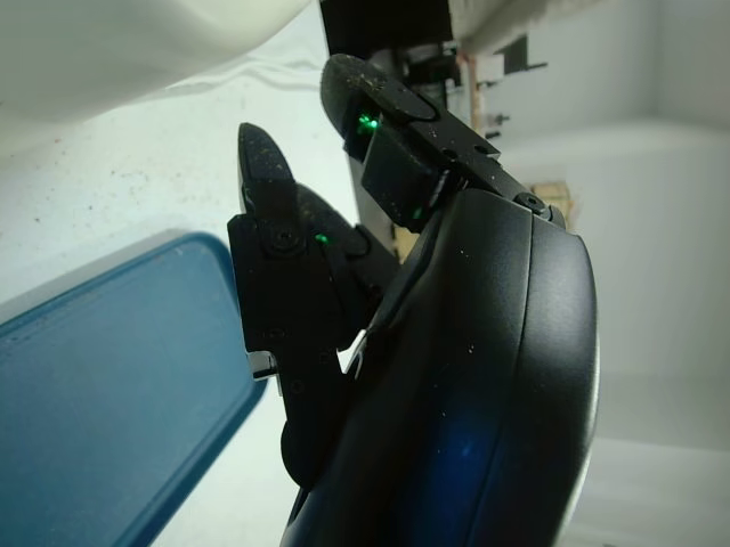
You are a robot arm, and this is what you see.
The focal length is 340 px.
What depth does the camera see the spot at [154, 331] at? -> 23.4 cm
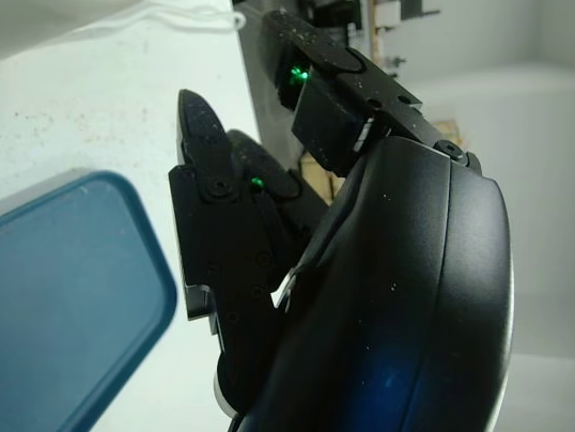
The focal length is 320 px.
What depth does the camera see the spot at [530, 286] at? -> 361.4 cm
